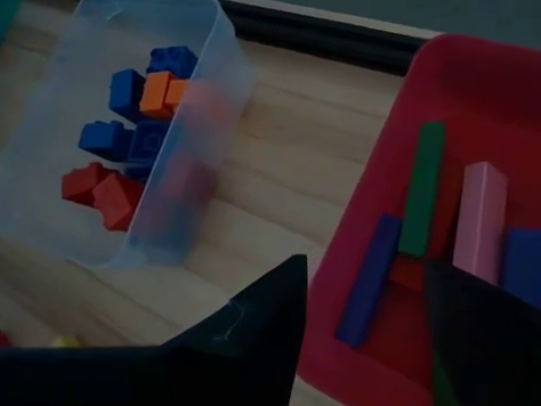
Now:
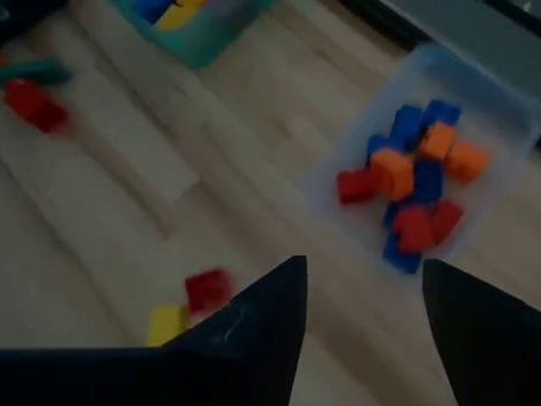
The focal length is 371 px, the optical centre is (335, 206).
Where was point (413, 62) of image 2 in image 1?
[83, 19]
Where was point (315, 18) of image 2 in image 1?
[48, 27]
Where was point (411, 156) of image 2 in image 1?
[140, 123]
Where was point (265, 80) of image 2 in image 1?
[13, 113]
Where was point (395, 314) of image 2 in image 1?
[174, 305]
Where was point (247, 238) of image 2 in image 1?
[21, 285]
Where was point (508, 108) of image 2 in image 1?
[210, 19]
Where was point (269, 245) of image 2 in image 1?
[42, 283]
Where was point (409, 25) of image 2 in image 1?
out of view
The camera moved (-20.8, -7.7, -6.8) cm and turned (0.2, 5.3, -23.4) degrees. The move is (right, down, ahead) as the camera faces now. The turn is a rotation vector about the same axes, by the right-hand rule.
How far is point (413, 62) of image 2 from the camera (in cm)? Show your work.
Match in image 1: (83, 19)
Lens distortion: small
With the camera's turn undone = (83, 19) rotated by (-0.2, -5.3, 23.4) degrees = (135, -87)
Disparity in x = 135 - 413 = -278 px
Pixels from centre = 135 - 335 = -200 px
Depth = (focal length · move right - pixels from centre · move ahead) / disparity = (371 · (-20.8) - (-200) · (-6.8)) / (-278) = (-7716.8 - 1360) / (-278) = -9076.8 / (-278) = 32.7 cm
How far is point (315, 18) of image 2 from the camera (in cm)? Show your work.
Match in image 1: (48, 27)
Lens distortion: small
With the camera's turn undone = (48, 27) rotated by (-0.2, -5.3, 23.4) degrees = (95, -97)
Disparity in x = 95 - 315 = -220 px
Pixels from centre = 95 - 335 = -240 px
Depth = (focal length · move right - pixels from centre · move ahead) / disparity = (371 · (-20.8) - (-240) · (-6.8)) / (-220) = (-7716.8 - 1632) / (-220) = -9348.8 / (-220) = 42.5 cm
